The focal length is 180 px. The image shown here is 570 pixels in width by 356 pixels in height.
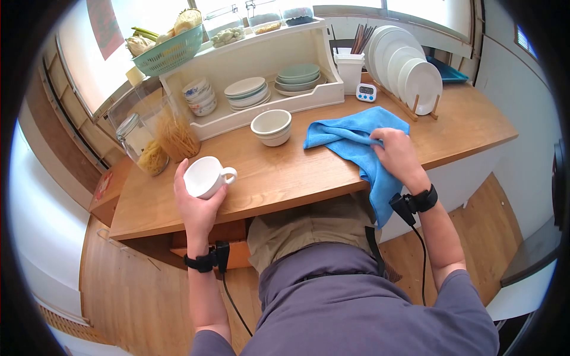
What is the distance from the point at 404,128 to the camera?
15.08 inches

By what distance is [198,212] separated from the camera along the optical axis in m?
0.304

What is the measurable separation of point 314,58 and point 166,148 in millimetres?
607

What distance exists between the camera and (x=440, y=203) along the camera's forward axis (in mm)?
250

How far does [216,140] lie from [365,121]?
0.441m

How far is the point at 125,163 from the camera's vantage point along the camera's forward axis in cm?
68.9

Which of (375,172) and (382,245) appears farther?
(382,245)

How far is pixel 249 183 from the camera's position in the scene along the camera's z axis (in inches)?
16.10

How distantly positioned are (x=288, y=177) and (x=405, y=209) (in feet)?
0.841

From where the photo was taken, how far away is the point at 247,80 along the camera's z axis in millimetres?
543

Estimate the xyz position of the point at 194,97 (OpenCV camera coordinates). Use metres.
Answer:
(-0.345, -0.320, 0.553)

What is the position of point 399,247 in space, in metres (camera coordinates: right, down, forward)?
(0.722, 0.407, 0.971)

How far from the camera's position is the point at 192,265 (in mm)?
297

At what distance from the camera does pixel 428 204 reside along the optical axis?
250 mm

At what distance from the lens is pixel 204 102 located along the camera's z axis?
1.918 feet

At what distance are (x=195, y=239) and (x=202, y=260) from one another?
48mm

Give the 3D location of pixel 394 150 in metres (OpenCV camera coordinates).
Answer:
(0.192, -0.061, 0.285)

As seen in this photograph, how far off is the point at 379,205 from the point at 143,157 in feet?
2.249

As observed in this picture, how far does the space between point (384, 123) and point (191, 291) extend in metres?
0.594
